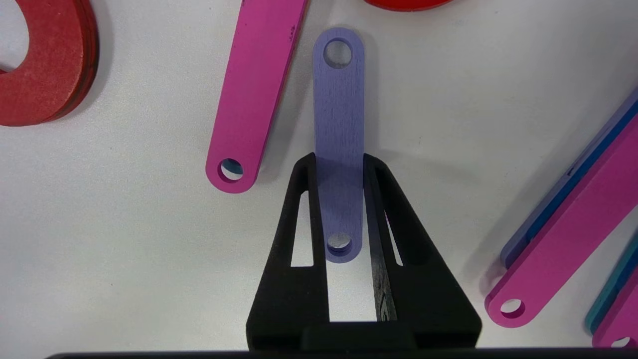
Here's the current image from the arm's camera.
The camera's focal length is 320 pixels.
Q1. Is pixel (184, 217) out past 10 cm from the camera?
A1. Yes.

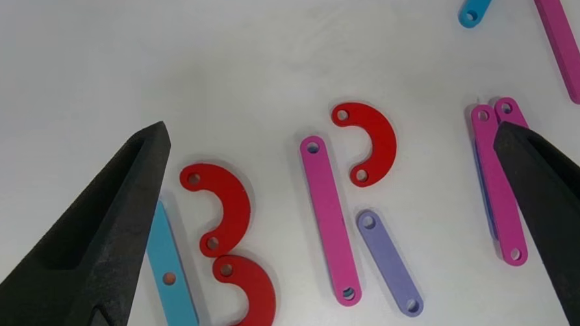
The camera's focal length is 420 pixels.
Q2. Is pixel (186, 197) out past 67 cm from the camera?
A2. No.

